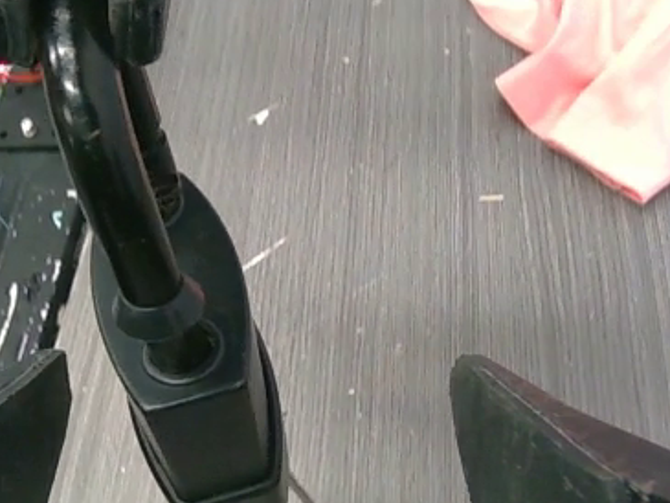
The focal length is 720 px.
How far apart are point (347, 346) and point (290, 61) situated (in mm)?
213

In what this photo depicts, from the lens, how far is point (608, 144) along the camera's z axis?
41.3cm

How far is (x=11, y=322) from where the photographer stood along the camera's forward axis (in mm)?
412

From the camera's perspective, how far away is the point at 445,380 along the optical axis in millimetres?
368

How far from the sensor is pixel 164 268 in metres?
0.10

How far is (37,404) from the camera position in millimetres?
126

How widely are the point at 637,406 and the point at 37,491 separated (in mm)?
302

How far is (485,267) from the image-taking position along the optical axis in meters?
0.40

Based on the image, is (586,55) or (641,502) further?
(586,55)

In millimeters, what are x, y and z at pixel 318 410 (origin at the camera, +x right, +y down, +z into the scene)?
(-9, 81, 367)

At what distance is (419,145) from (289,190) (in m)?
0.08

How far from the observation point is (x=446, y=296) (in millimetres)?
392

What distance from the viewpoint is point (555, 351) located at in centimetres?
37.0

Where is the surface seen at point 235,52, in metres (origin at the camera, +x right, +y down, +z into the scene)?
(-0.070, -0.139, 0.504)

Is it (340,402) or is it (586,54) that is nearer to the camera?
(340,402)

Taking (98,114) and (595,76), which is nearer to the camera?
(98,114)

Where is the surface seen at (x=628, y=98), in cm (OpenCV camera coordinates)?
(16.1, -8.4, 41.5)

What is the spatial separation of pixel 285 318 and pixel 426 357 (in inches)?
3.10

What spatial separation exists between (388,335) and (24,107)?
30.5cm

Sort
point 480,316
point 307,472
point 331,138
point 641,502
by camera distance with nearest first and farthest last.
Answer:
point 641,502 < point 307,472 < point 480,316 < point 331,138

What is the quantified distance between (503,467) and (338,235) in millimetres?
304

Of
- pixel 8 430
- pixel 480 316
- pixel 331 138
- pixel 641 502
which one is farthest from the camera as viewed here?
pixel 331 138

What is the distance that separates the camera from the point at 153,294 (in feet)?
0.31
